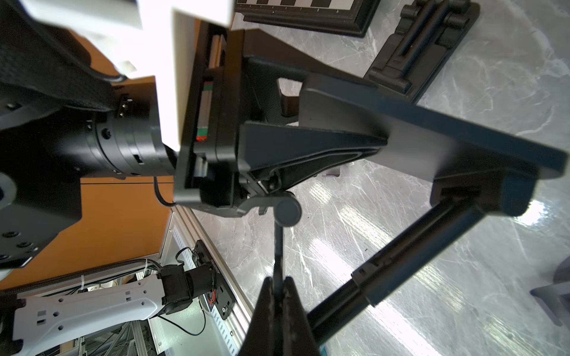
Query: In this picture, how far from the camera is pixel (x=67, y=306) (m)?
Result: 0.303
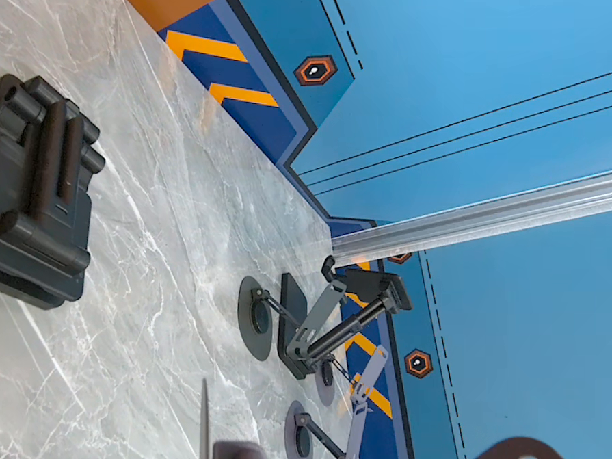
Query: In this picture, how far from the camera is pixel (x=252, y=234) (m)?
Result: 0.543
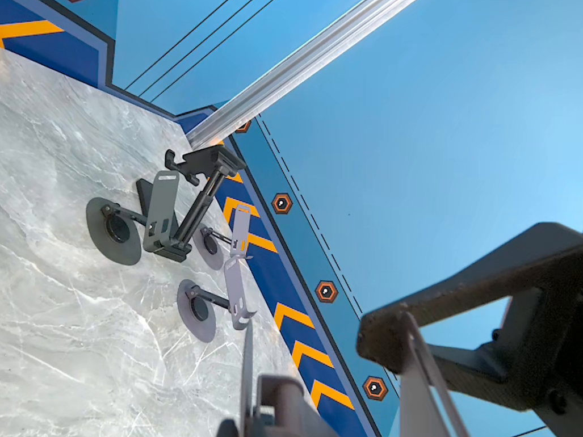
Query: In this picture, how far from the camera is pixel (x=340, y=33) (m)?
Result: 0.760
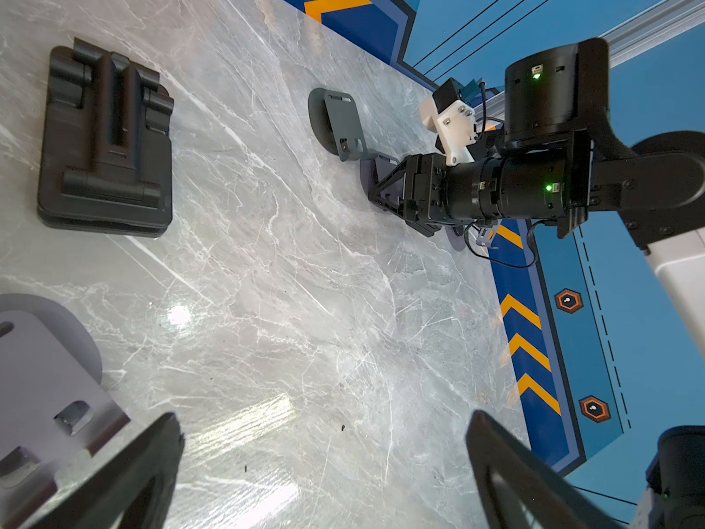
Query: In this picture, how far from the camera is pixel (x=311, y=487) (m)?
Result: 0.260
